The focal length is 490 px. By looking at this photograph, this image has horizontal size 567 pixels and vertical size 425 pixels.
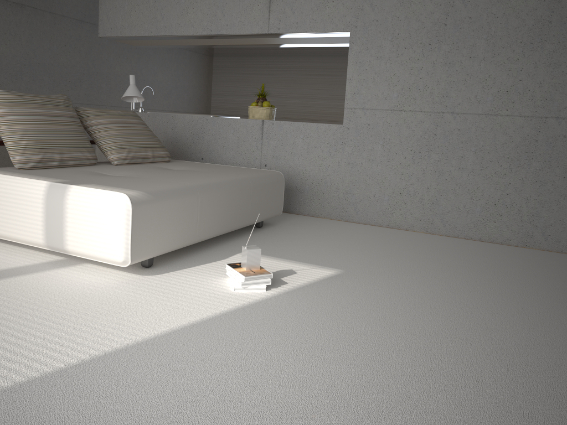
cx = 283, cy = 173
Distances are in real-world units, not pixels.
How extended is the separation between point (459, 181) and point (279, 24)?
2.52 meters

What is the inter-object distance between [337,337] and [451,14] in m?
3.49

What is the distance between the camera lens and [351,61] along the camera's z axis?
503 centimetres

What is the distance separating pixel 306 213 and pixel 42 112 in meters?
2.77

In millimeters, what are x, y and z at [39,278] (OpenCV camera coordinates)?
(-1414, 611, 2838)

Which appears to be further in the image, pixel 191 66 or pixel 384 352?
pixel 191 66

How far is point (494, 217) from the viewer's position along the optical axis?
456 centimetres

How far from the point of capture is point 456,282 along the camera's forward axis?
327cm

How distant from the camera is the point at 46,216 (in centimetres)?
310

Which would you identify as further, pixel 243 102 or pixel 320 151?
pixel 243 102

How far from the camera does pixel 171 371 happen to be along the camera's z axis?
1900 millimetres

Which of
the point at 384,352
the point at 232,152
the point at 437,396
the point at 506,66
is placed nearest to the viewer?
the point at 437,396

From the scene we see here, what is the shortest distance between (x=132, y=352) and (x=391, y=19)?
399 centimetres

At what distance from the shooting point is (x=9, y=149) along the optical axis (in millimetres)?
3605

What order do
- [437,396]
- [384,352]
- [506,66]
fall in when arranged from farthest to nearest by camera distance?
[506,66] → [384,352] → [437,396]

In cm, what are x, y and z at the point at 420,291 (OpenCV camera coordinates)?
(85, 73, 304)

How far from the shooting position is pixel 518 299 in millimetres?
3004

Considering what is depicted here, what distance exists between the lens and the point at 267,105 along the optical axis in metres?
5.80

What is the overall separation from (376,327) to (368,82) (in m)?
3.07

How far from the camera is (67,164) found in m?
3.94

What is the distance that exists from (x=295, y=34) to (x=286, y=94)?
14.8ft

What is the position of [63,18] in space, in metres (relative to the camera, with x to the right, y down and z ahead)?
(-3.14, -2.21, 6.97)
